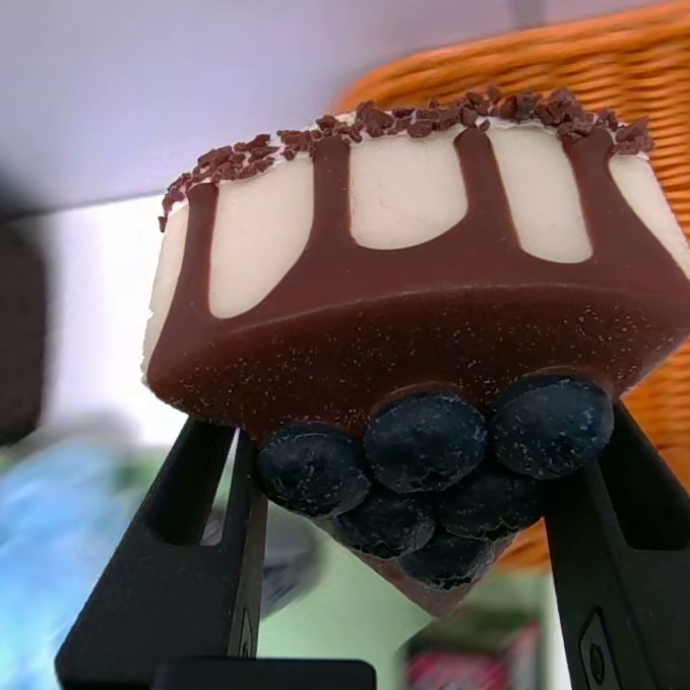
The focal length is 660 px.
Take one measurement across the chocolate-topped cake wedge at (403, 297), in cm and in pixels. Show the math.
Physical span ≈ 7.6 cm
Endpoints: (259, 457), (578, 104)
Apparent span = √((578 − 259)² + (457 − 104)²) = 476 px
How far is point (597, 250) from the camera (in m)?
0.09
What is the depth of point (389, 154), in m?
0.10
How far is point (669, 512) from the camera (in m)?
0.10
